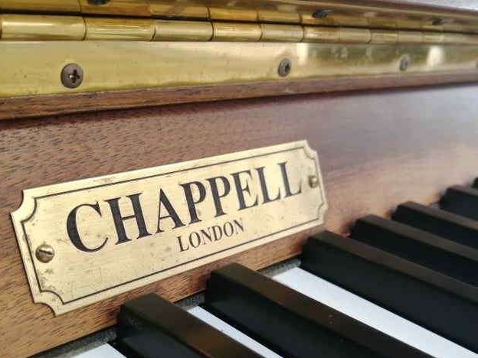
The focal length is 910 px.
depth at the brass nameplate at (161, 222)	0.208 metres
